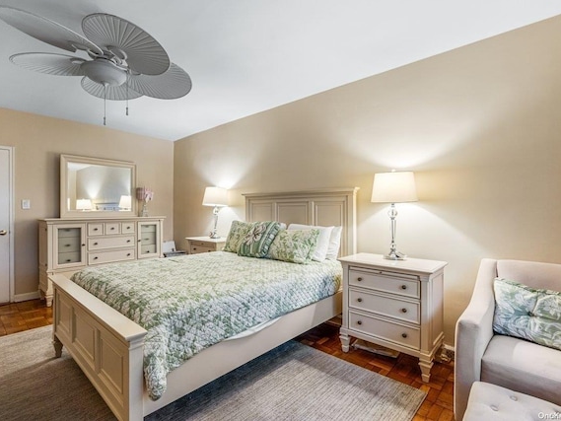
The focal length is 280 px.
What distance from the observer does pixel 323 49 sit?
2.28 m

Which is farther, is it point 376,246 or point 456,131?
point 376,246

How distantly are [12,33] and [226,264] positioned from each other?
2.36 meters

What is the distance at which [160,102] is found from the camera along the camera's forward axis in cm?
336

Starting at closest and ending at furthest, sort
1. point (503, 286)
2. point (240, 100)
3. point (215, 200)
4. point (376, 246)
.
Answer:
point (503, 286)
point (376, 246)
point (240, 100)
point (215, 200)

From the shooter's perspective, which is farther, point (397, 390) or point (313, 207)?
point (313, 207)

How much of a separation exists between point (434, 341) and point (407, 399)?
51cm

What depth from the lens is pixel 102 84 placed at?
1958mm

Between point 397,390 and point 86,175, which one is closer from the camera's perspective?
point 397,390

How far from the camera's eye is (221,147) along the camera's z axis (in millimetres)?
4296

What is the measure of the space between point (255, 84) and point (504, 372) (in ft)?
9.48

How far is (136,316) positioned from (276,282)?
0.93 meters

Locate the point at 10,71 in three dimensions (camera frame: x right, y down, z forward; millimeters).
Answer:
(-2509, -1292, 2588)

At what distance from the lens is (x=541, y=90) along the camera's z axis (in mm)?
1950

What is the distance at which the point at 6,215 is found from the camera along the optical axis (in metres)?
3.52

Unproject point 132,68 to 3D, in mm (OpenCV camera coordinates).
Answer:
(-955, -917, 1807)

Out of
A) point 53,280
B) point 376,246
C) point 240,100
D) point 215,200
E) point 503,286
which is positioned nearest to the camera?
point 503,286

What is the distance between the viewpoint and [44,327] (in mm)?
2836

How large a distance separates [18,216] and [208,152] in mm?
2617

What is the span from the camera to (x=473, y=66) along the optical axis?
7.23 feet

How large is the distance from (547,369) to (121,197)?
5002mm

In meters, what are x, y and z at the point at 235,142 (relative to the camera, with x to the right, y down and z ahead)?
(-0.66, -0.99, 4.08)

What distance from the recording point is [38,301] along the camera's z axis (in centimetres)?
367
